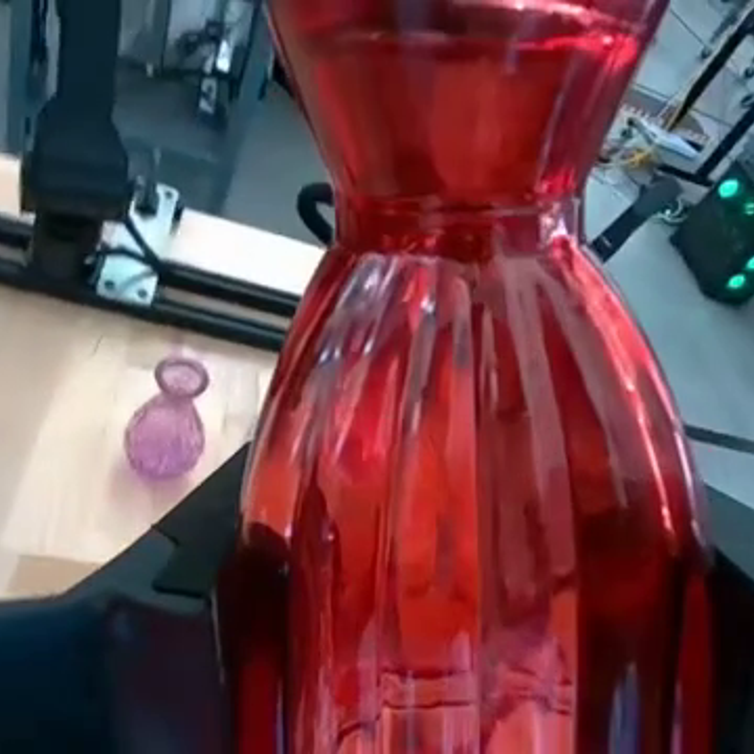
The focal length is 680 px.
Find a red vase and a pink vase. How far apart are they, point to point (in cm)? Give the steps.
Red vase: at (463, 600), depth ≈ 6.5 cm
Pink vase: at (166, 432), depth ≈ 51.4 cm
Gap across the image ≈ 16.3 cm
Depth gap = 51.4 − 6.5 = 44.9 cm
Straight-line distance = √(gap across the image² + depth gap²) = √(16.3² + 44.9²) = 47.8 cm
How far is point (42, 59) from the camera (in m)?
1.865
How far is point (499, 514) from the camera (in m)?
0.065
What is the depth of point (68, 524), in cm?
49.3
